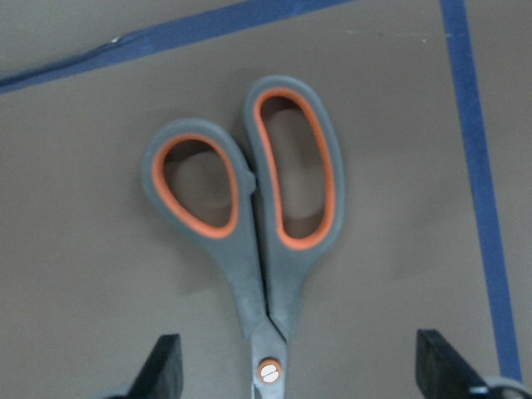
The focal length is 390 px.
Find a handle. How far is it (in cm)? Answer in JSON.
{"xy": [291, 257], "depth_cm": 16.1}
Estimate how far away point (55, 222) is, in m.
0.159
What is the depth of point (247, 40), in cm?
15.3
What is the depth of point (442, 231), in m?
0.169
